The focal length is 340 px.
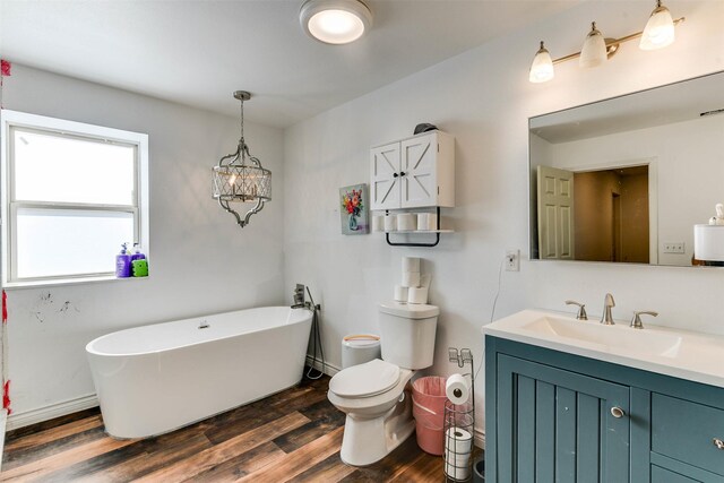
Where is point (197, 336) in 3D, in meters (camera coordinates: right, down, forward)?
(-1.43, 0.83, 2.98)

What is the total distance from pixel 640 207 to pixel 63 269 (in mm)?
3765

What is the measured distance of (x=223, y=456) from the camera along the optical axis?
2.03 metres

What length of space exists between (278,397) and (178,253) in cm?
150

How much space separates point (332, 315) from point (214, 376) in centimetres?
109

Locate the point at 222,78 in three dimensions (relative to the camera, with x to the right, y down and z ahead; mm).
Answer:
(-1006, -1173, 2475)

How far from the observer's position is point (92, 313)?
2.58m

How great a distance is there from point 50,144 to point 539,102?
3428mm

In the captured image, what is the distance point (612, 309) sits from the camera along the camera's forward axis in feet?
5.33

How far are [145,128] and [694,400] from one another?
11.8 feet

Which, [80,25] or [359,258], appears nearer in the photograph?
[80,25]

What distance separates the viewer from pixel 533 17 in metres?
1.80

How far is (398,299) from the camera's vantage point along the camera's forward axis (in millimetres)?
2393

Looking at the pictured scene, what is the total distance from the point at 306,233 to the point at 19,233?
2.15 metres

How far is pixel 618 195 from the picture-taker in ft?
5.27

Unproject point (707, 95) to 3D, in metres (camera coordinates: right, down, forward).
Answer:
(1.39, -0.59, 1.39)

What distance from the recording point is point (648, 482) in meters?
1.12

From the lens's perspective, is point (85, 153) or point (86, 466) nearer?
point (86, 466)

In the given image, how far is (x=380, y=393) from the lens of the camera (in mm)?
1927

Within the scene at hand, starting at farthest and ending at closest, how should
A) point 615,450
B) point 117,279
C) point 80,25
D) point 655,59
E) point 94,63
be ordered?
point 117,279 > point 94,63 > point 80,25 > point 655,59 > point 615,450

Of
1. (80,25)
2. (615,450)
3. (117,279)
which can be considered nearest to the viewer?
(615,450)

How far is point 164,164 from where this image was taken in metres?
2.93
